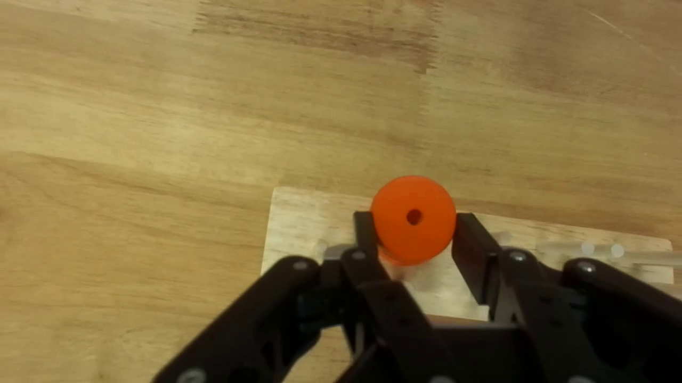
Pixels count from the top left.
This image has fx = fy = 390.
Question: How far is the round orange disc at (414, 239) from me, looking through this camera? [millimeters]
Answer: I'd estimate 160 mm.

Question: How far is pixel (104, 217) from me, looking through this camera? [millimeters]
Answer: I'd estimate 194 mm.

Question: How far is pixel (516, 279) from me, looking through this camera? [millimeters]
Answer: I'd estimate 107 mm.

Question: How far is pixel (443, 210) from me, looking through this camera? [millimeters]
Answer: I'd estimate 161 mm.

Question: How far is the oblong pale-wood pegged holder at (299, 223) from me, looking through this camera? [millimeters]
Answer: I'd estimate 203 mm.

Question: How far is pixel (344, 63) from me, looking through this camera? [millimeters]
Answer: I'd estimate 218 mm.

